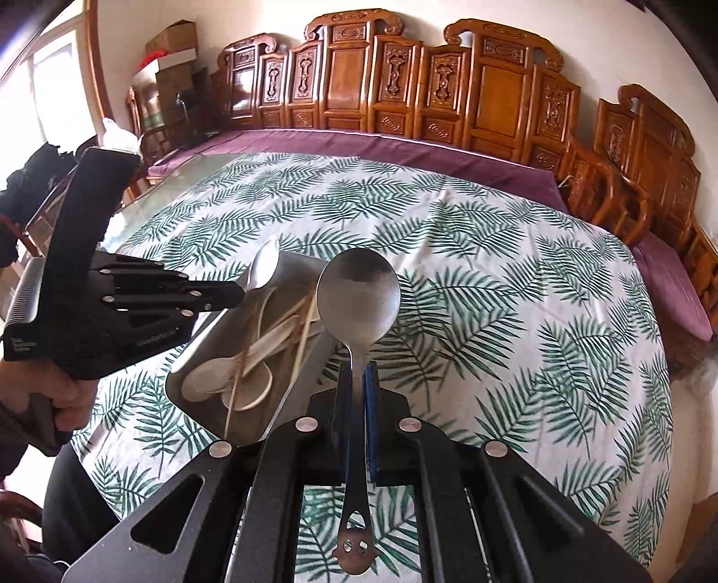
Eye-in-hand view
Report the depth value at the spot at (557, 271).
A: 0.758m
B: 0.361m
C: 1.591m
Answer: B: 0.361m
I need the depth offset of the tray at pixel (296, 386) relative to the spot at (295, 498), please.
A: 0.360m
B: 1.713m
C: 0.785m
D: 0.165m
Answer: D: 0.165m
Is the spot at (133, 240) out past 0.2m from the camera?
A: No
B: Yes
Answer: B: Yes
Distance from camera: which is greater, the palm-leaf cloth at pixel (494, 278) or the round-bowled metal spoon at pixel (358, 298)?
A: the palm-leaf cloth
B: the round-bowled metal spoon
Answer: A: the palm-leaf cloth
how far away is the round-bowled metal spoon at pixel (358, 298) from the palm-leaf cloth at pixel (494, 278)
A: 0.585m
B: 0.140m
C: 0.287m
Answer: C: 0.287m
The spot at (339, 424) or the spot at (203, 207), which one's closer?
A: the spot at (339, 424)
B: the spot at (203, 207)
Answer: A: the spot at (339, 424)
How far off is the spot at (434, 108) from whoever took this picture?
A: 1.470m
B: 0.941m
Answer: B: 0.941m
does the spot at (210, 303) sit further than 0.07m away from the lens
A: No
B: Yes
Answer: B: Yes
